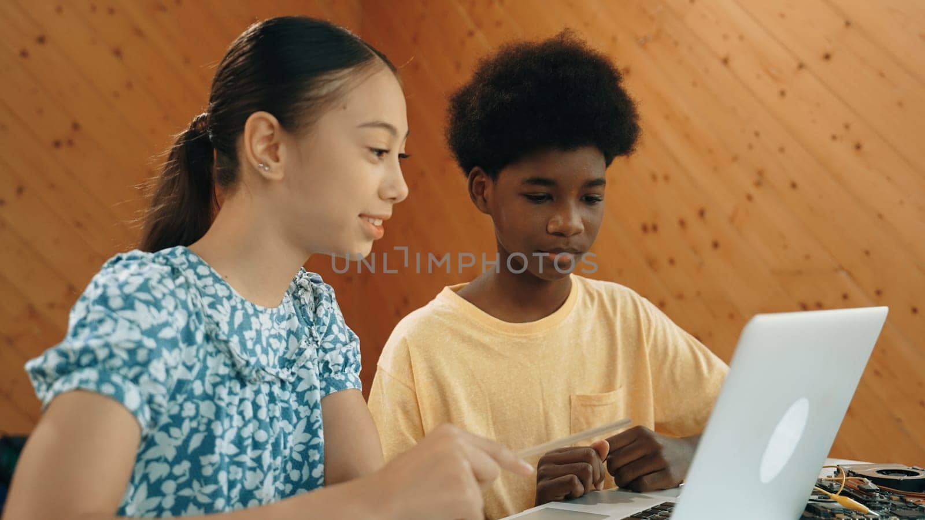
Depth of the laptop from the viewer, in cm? 102.4 centimeters
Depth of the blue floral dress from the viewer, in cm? 103.7 centimeters
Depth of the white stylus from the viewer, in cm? 103.2 centimeters
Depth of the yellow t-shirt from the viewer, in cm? 147.7 centimeters
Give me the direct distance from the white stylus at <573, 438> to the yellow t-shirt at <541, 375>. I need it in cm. 44.5 centimeters
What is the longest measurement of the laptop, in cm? 35.0 centimeters
